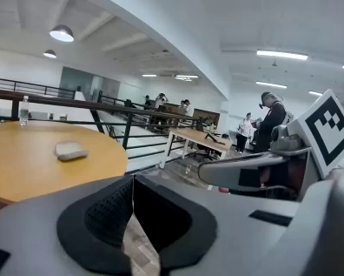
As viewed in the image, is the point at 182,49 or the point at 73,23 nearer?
the point at 182,49

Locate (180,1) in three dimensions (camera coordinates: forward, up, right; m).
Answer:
(1.699, 2.454, 0.370)

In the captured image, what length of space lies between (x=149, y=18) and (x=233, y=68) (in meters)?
4.97

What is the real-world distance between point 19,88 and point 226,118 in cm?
931.9

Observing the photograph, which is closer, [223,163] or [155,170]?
[223,163]

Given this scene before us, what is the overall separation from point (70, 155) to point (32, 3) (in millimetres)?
4921

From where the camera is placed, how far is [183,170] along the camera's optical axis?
2694 mm

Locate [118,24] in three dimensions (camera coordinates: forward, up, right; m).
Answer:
(2.997, 3.683, -1.525)

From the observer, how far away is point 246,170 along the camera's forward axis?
5.50 inches

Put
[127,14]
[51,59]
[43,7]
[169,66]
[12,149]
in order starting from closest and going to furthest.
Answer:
[12,149] → [127,14] → [43,7] → [51,59] → [169,66]

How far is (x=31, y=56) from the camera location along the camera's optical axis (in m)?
2.58

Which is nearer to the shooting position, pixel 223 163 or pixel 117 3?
pixel 223 163

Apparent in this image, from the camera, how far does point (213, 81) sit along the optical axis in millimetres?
3900

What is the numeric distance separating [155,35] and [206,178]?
2.09m

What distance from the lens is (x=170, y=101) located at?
662.8 cm

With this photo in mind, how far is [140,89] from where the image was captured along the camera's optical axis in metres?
6.56

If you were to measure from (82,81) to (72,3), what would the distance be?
3.91 m

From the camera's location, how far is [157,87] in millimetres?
6619

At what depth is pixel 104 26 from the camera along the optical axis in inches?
122.16

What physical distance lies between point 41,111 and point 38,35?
3313 millimetres

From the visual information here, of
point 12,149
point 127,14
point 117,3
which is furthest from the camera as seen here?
point 127,14

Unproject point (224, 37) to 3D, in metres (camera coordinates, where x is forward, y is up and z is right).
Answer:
(3.301, 2.834, 1.776)

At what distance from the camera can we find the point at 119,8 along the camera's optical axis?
3.082 ft
